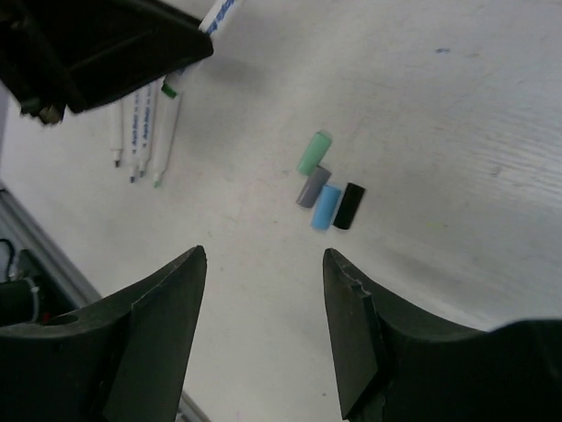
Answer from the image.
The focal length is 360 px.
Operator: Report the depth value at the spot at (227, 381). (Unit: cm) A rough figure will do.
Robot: around 31 centimeters
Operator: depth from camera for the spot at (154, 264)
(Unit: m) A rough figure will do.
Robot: around 0.37 meters
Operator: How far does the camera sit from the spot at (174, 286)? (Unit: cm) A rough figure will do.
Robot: around 11 centimeters
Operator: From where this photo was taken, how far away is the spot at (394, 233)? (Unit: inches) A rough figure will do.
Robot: around 9 inches
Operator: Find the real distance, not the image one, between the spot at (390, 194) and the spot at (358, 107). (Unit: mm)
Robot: around 63 millimeters
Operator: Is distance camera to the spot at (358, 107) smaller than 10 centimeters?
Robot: no
